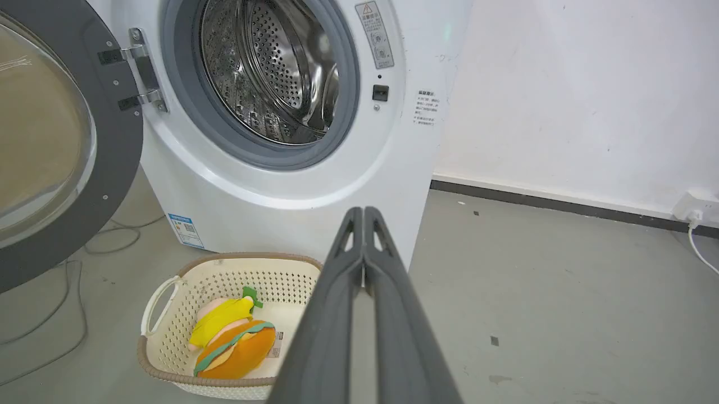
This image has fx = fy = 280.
1. Looking at this photo, is the surface at (x=455, y=214) or the surface at (x=184, y=67) farther from where the picture was taken?
the surface at (x=455, y=214)
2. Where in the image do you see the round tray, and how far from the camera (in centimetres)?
This photo doesn't show any round tray.
3. Does this frame include the white wall? Return a boolean.
true
4. Looking at this photo, what's the depth of the surface at (x=419, y=194)?
about 46.3cm
